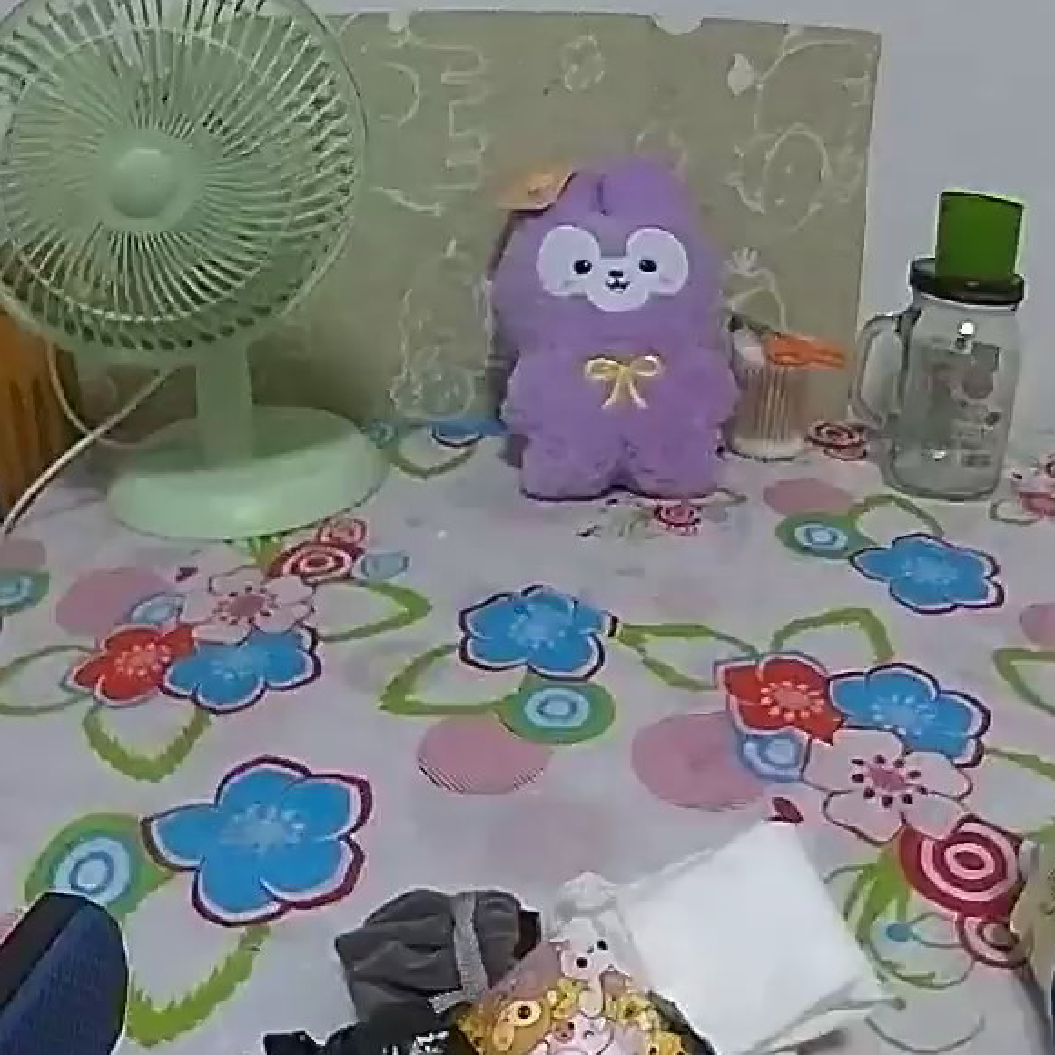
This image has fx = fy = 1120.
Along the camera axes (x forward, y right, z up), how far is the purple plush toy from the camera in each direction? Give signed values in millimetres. 646, 14, 176
